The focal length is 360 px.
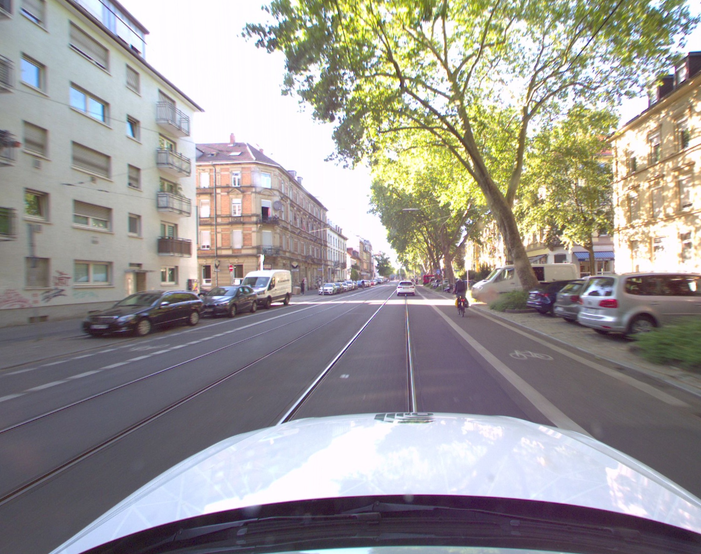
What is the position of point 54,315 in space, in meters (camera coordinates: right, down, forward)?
(-12.48, 1.60, 17.39)

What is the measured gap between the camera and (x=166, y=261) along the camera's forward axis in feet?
80.8

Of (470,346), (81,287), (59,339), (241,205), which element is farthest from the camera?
(241,205)

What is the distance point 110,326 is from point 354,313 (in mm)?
9156

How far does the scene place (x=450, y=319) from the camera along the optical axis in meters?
13.9

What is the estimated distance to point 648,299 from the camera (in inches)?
293

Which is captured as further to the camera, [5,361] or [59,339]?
[59,339]

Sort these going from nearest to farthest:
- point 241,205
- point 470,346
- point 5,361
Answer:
point 470,346 → point 5,361 → point 241,205

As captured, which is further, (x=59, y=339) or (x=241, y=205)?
(x=241, y=205)

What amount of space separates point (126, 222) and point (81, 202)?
2.71 m

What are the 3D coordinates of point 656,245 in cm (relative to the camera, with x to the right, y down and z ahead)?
(2089, -213, 2185)

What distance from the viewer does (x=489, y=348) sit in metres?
7.95

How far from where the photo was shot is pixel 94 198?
64.0ft

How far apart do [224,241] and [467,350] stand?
130ft

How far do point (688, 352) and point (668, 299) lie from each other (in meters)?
3.11

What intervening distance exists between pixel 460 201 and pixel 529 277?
43.0ft

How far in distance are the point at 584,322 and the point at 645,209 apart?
21228mm

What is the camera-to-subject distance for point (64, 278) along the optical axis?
17.9 metres

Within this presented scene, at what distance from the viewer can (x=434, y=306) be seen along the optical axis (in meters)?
20.4

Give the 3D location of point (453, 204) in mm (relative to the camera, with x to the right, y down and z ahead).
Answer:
(7660, -5222, 25367)

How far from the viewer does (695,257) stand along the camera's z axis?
60.0 ft

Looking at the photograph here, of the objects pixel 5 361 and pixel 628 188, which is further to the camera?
pixel 628 188

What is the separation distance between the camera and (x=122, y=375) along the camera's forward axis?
7008 millimetres
